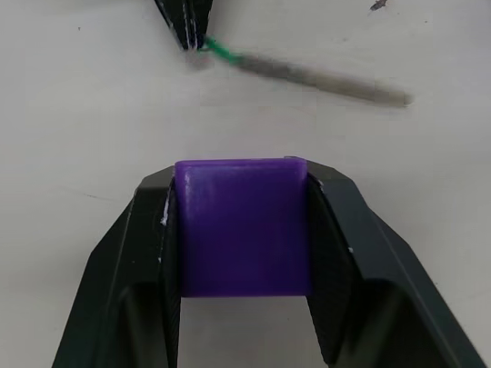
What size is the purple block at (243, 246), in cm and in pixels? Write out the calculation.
Actual size ≈ 2.9 cm
Edges: (240, 160), (245, 295)
Size in the image = √((245 - 240)² + (295 - 160)²) = 135 px
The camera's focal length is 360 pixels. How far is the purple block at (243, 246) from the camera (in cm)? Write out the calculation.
Distance = focal length · actual size / size in the image = 360 · 2.9 / 135 = 7.7 cm
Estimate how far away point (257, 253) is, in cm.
7.6
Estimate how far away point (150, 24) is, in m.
0.120
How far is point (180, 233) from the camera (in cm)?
7.7
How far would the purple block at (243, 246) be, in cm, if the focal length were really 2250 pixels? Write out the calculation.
Distance = focal length · actual size / size in the image = 2250 · 2.9 / 135 = 48.3 cm
